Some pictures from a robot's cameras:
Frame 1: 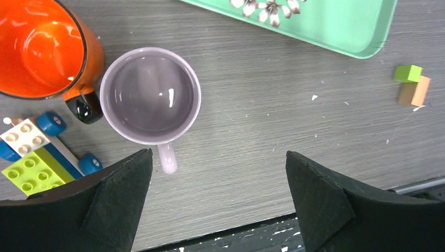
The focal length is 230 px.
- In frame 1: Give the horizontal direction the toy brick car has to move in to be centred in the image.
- right
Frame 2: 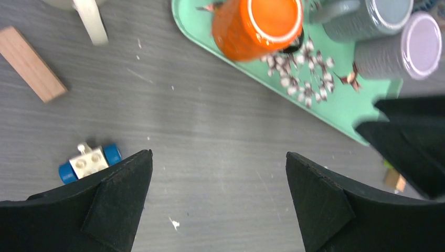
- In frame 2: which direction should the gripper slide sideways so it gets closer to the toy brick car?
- left
